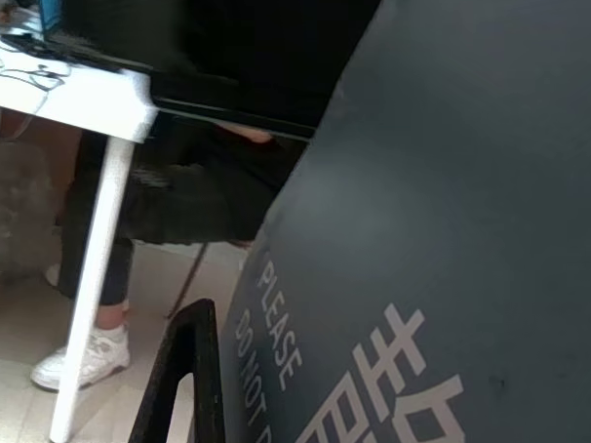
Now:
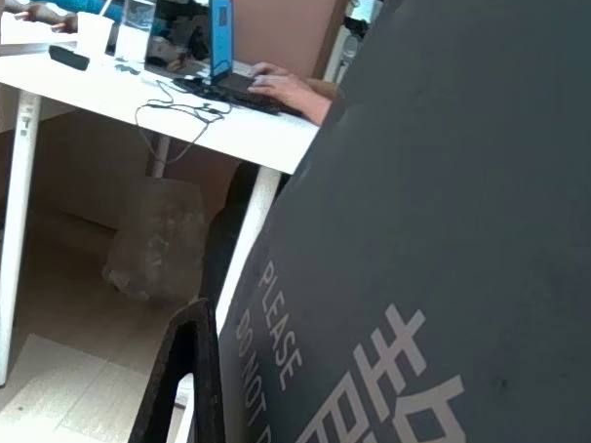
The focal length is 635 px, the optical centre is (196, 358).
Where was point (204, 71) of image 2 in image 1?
[32, 22]
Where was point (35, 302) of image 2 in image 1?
out of view
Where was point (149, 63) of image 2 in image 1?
out of view
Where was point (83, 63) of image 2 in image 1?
out of view
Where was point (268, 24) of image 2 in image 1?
out of view
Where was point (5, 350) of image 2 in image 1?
out of view
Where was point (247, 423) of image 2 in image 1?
on the gripper
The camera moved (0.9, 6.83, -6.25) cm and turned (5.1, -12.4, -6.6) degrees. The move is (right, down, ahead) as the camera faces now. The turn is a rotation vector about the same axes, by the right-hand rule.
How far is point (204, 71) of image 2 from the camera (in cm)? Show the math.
Match in image 1: (32, 22)
Lens distortion: too large to triangulate
Estimated depth ≈ 147.3 cm
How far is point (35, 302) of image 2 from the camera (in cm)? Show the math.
Match in image 1: out of view, so can't triangulate
Estimated depth ≈ 185.2 cm
